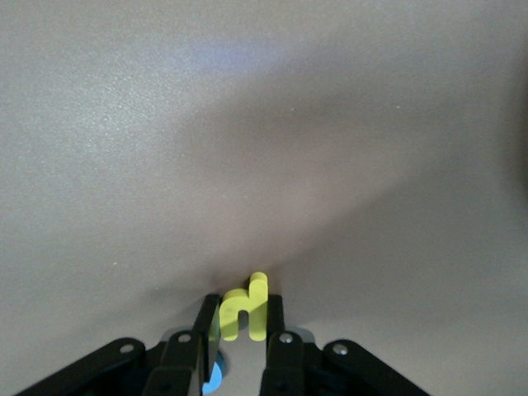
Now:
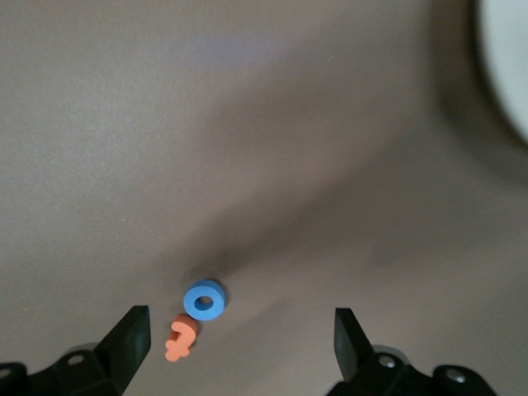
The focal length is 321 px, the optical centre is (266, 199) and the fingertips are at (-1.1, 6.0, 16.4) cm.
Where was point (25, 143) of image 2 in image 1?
[16, 150]
